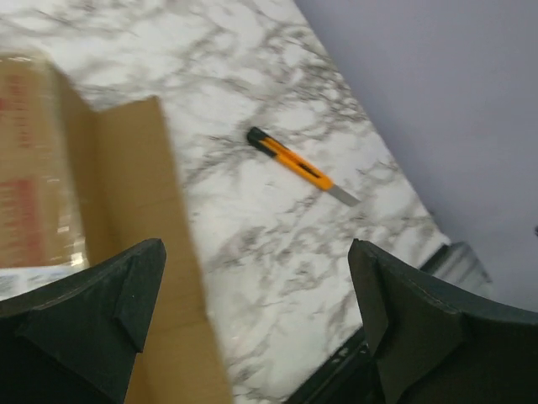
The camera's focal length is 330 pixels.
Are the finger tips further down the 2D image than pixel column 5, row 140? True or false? True
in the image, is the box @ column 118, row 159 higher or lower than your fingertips Higher
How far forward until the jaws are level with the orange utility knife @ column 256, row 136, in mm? 315 mm
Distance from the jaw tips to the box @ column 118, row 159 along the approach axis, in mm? 214 mm
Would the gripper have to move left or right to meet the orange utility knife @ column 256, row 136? Left
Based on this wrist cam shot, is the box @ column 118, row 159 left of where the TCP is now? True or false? True
